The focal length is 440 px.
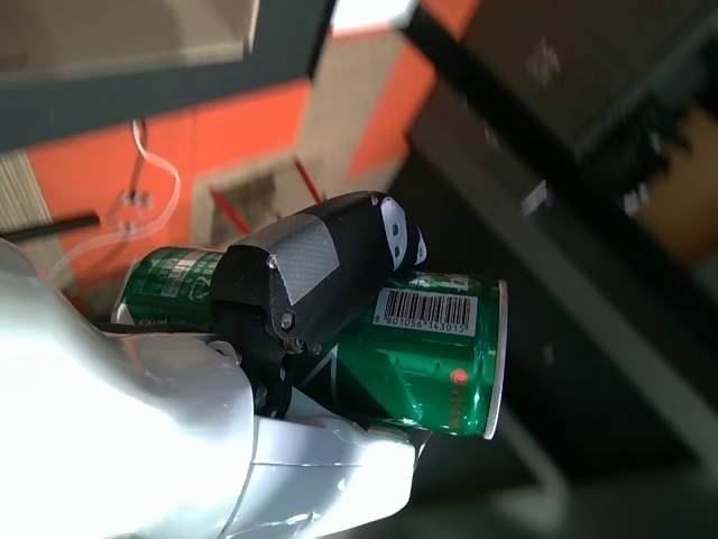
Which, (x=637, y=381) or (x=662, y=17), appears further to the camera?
(x=637, y=381)

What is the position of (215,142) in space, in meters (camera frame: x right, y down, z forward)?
(-0.569, -0.507, 1.715)

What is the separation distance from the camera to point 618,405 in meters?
2.521

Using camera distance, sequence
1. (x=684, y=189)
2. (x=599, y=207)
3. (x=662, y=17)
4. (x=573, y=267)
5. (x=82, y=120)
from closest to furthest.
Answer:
1. (x=82, y=120)
2. (x=599, y=207)
3. (x=662, y=17)
4. (x=684, y=189)
5. (x=573, y=267)

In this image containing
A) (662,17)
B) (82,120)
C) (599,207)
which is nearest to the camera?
(82,120)

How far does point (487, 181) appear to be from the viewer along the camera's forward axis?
2.501 meters

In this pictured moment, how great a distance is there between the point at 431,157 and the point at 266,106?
50.92 inches

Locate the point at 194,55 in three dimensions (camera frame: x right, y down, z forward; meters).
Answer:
(-0.121, -0.156, 0.316)

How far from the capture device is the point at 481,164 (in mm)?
2492

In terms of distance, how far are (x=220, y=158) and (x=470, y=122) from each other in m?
1.394

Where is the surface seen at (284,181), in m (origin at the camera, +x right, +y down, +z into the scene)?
(-0.407, -0.476, 2.311)

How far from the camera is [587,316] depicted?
2.425 m

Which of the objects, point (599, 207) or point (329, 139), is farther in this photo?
point (329, 139)

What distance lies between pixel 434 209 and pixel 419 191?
0.168 meters

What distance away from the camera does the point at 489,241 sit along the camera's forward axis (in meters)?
2.631

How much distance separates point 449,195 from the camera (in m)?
2.730

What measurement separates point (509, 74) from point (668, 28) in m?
0.609

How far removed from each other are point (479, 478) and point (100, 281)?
300.1cm

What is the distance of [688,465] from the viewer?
2369 mm

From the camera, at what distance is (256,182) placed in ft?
7.060

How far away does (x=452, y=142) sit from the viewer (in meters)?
2.582

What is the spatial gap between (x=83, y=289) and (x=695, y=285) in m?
2.133

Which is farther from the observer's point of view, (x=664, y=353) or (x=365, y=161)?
(x=365, y=161)
